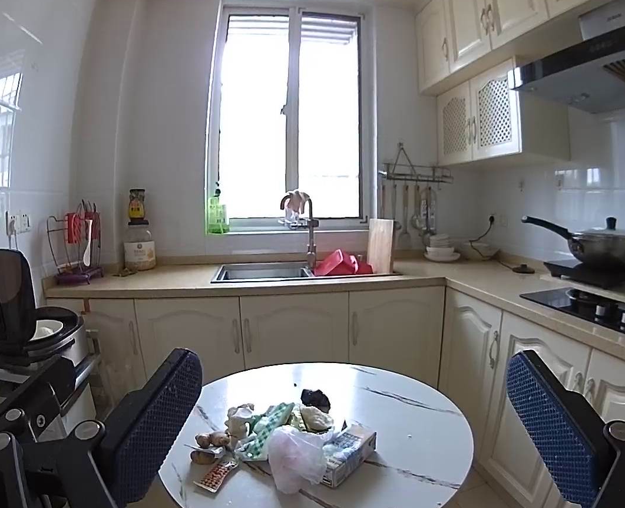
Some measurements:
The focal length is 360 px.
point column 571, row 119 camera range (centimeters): 131
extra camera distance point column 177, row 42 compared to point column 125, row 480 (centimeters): 175
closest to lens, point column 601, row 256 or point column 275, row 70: point column 601, row 256
